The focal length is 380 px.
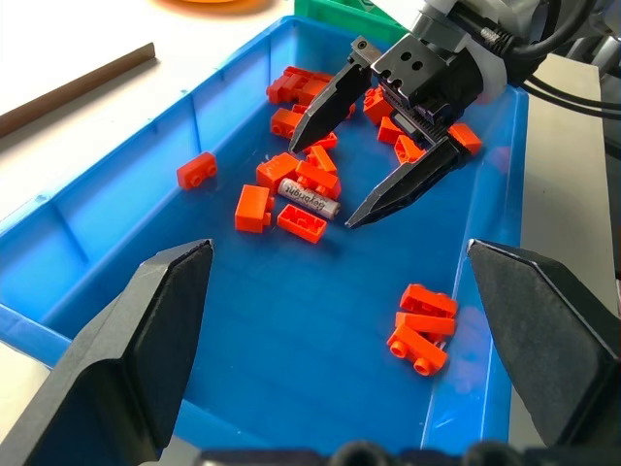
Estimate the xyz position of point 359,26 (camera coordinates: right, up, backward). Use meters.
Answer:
(0.043, 0.192, -0.345)

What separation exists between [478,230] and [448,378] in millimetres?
100

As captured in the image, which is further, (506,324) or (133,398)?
(506,324)

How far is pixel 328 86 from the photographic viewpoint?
0.841 feet

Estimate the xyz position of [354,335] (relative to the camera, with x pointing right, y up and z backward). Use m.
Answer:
(0.023, -0.053, -0.208)

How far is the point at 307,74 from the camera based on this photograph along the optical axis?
35.7cm

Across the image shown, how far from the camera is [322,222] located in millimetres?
241

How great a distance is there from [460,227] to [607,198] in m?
0.170

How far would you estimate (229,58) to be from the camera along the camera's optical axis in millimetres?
267

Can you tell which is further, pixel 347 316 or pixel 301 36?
pixel 301 36

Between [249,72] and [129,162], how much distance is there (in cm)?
13.6

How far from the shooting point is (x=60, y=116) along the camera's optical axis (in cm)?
29.6

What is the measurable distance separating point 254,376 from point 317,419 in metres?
0.036

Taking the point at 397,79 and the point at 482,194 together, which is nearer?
the point at 397,79

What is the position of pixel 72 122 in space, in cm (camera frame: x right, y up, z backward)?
(-18.6, 8.9, -29.2)

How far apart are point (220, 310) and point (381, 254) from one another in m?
0.105

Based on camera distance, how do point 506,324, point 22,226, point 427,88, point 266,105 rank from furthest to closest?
point 266,105 > point 427,88 > point 22,226 > point 506,324

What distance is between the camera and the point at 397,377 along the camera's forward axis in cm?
19.6

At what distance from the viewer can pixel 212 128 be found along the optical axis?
27.2cm

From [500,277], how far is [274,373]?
0.427 feet

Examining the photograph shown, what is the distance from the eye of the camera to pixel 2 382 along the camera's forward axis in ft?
0.557

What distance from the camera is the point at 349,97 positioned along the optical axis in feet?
0.855

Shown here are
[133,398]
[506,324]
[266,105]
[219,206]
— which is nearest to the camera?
[133,398]
